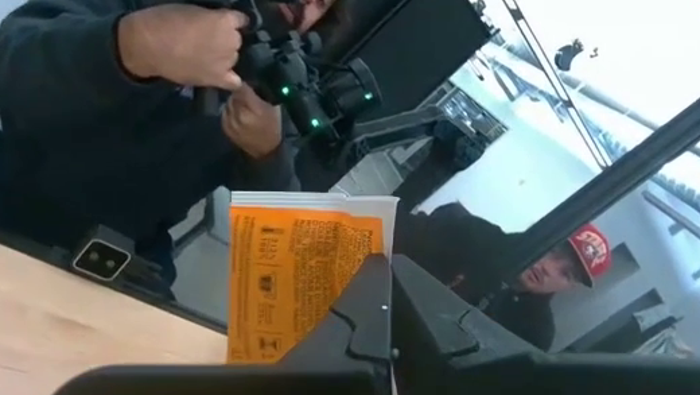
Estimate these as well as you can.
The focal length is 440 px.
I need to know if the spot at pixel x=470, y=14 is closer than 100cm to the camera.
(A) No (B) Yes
(A)
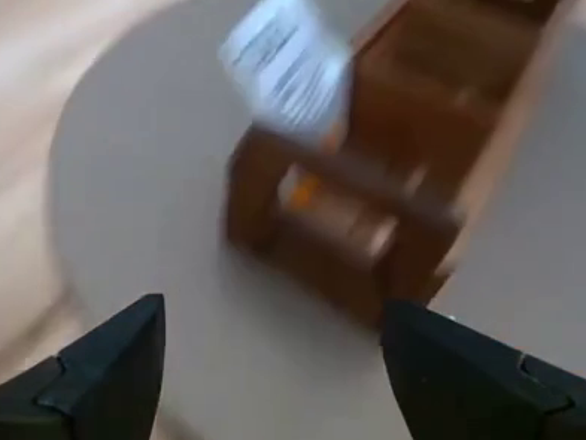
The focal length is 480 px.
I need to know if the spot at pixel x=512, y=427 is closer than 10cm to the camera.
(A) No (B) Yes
(B)
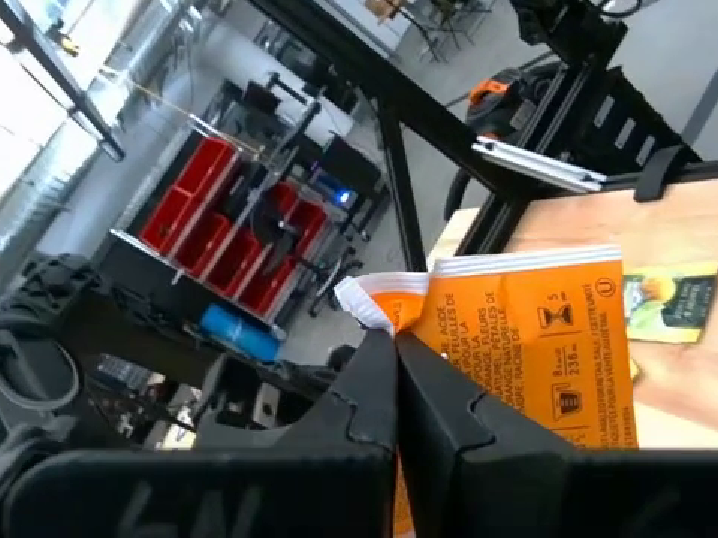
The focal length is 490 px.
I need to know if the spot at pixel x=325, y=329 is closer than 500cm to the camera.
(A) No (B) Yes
(B)
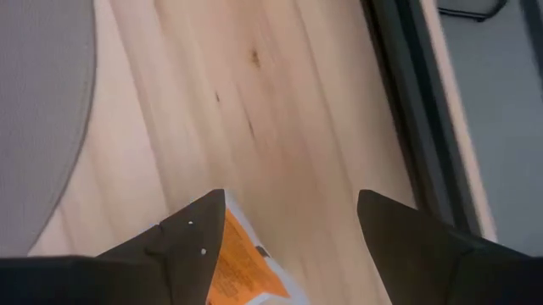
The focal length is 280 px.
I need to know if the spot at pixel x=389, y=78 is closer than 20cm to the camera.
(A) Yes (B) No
(A)
